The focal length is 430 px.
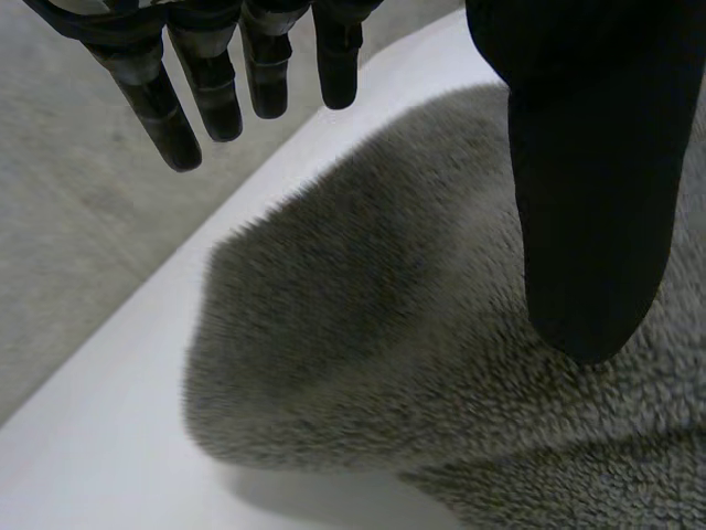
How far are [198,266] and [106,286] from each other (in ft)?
0.41

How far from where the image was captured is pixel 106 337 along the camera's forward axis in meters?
0.49

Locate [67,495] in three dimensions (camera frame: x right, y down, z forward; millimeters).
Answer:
(-205, 162, 307)

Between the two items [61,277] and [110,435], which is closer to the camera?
[110,435]

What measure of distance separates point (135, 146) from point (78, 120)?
0.07 meters

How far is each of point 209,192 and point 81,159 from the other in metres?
0.16

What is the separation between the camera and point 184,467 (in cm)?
26.7

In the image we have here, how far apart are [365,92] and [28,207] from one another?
19.84 inches

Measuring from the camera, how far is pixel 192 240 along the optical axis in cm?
58.7

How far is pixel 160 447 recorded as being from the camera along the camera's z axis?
0.29m

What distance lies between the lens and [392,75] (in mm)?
711

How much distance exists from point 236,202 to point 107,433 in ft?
1.15

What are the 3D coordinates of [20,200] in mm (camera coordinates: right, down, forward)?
(-366, -75, 471)

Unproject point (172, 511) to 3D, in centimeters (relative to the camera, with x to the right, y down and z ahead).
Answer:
(-10.3, 13.9, 24.5)

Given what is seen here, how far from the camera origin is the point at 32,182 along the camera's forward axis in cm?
47.9

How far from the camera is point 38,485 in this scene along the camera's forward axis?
335 mm

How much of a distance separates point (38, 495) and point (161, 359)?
0.13 meters

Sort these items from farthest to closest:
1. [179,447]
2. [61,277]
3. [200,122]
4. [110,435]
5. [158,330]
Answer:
1. [200,122]
2. [61,277]
3. [158,330]
4. [110,435]
5. [179,447]

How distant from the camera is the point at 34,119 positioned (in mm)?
481

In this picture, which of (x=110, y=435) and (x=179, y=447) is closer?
(x=179, y=447)

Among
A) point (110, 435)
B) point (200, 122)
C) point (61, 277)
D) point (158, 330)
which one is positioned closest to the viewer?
point (110, 435)

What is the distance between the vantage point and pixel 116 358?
0.43 m

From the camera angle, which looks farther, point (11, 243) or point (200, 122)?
point (200, 122)
